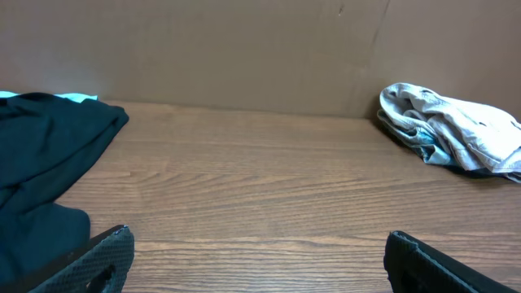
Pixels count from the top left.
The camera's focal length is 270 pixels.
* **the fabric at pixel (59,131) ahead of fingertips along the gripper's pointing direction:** 11.5 in.
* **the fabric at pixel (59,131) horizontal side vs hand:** Left.
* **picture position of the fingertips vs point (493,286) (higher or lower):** Higher.
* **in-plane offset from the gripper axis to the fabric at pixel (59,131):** Left by 12.0 in / down by 3.2 in.
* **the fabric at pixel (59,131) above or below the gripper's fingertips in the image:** Above.
